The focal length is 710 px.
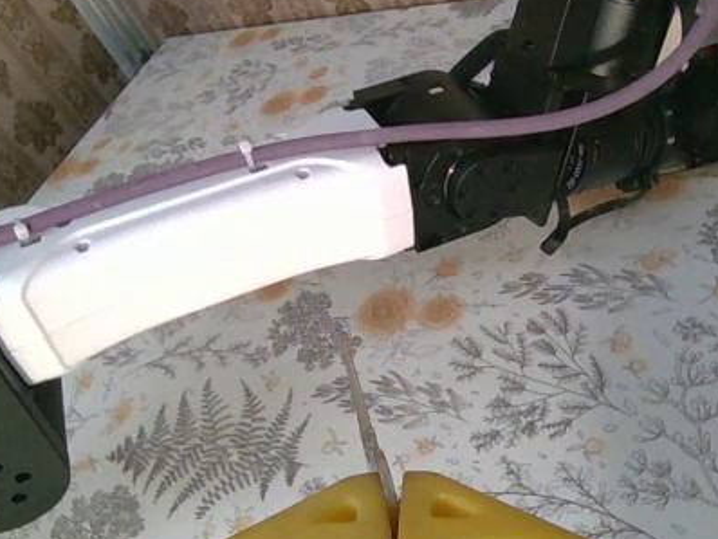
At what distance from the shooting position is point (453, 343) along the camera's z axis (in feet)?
1.502

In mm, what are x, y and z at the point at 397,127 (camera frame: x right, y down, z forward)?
(17, -61, 299)

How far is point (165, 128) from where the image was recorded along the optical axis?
792 mm

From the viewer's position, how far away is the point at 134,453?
0.505m

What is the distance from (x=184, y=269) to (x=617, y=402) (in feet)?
0.817

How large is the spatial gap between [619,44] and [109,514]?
0.423m

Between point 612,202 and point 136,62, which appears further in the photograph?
point 136,62

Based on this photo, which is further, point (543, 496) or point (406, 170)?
point (543, 496)

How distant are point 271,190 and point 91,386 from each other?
1.162 ft

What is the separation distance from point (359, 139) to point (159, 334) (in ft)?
1.119

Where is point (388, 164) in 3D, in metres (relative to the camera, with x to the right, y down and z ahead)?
(0.013, -0.044, 0.297)

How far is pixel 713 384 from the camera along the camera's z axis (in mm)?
375

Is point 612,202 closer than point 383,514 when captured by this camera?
No

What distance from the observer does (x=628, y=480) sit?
0.362 metres

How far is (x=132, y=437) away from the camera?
1.687 ft

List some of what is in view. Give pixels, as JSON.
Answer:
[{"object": "key", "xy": [365, 419]}]

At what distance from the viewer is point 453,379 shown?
1.446ft

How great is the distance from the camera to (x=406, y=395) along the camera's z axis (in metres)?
0.448
